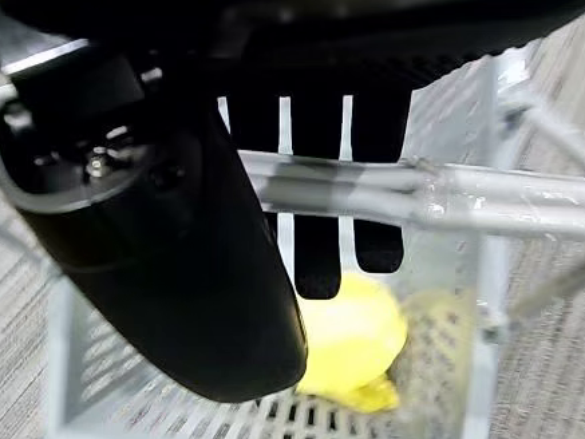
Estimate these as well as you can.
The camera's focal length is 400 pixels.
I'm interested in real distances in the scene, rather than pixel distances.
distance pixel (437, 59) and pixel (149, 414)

roughly 11.9 inches

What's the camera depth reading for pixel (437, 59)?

roughly 2.5 inches

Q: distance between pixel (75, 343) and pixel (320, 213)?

roughly 8.5 inches

